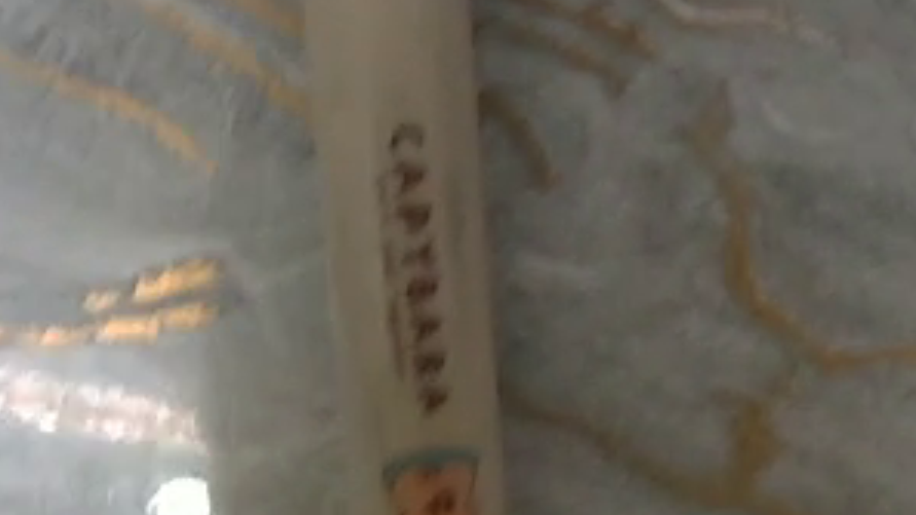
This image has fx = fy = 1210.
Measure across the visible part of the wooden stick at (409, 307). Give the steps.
True span ≈ 1.1 cm
Edge pixels: (334, 313), (485, 302)
Span in the image = sqrt((485 - 334)^2 + (313 - 302)^2) = 151 px
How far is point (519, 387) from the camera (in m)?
0.10
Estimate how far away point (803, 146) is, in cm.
8.9
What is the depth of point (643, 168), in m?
0.09
